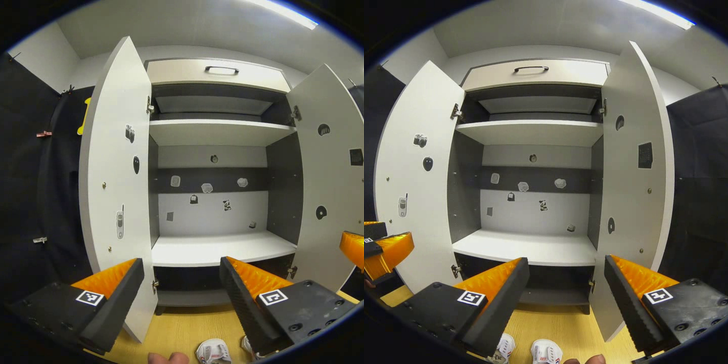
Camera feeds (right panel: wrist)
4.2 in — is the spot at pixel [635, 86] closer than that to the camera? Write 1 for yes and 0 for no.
0
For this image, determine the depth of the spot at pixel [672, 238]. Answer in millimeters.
756 mm
